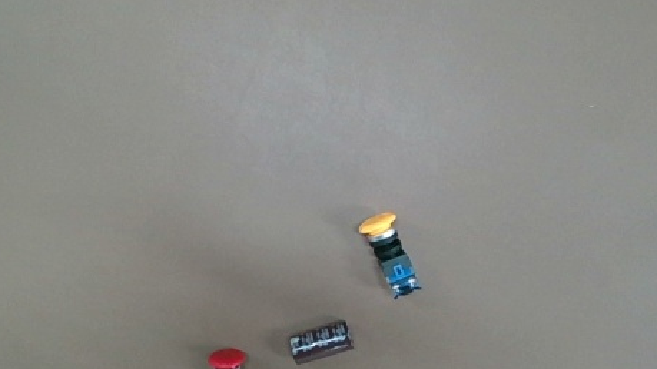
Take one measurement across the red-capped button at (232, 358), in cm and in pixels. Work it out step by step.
Real size ≈ 3.7 cm
Edge pixels: (209, 358), (245, 358)
Apparent size = 245 - 209 = 36 px
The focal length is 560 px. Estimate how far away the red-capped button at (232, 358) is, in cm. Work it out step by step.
Distance from the camera = focal length * real size / apparent size = 560 * 3.7 / 36 = 57.6 cm
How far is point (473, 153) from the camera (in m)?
0.562
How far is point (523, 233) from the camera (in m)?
0.565
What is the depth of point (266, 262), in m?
0.583
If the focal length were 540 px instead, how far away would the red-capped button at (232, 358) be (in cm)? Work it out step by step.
Distance from the camera = focal length * real size / apparent size = 540 * 3.7 / 36 = 55.5 cm
